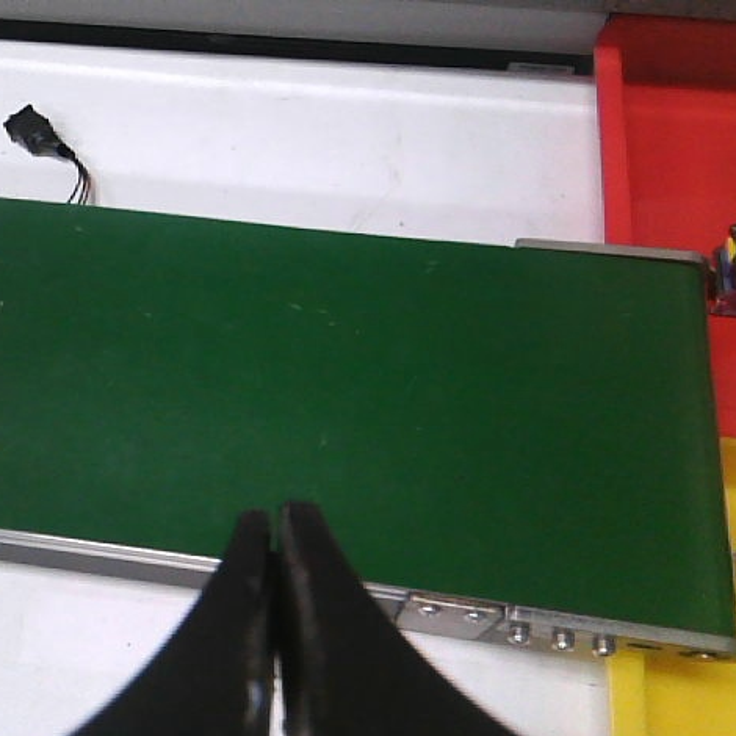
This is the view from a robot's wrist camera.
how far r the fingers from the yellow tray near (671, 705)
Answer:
27.3 centimeters
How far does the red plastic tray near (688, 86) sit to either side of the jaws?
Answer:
right by 23.4 centimeters
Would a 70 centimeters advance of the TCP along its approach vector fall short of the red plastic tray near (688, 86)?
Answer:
no
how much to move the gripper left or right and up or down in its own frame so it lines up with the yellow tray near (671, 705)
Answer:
right by 15.6 centimeters; down by 17.0 centimeters
